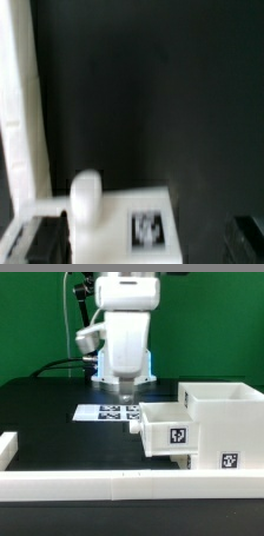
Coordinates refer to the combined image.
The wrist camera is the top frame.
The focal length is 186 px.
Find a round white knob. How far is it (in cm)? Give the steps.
Location: (85, 196)
Opposite edges: (70, 197), (100, 197)
Size in pixels = 100 − 70 = 30 px
Physical size ≈ 1.8 cm
Distance from the camera = focal length × physical size / size in pixels = 186 × 1.8 / 30 = 11.2 cm
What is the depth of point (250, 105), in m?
0.180
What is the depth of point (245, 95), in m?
0.178
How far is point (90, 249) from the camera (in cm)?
10.8
